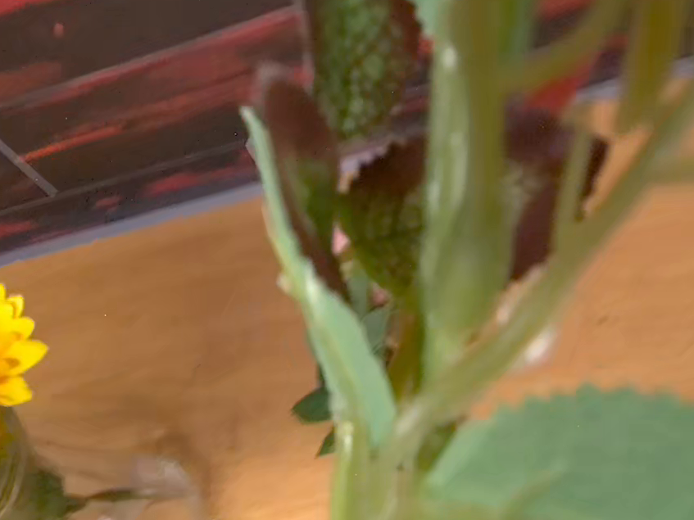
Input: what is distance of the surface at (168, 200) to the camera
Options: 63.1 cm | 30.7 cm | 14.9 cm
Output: 63.1 cm
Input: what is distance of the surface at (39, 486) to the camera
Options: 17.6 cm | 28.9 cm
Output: 28.9 cm
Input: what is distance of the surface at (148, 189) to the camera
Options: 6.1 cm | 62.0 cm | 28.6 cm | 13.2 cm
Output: 62.0 cm
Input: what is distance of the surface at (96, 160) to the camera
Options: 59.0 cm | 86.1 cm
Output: 59.0 cm
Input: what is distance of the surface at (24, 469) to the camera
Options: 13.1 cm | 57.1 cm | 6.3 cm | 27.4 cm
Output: 27.4 cm
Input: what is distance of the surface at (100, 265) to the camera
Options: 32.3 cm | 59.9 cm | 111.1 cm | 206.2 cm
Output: 59.9 cm
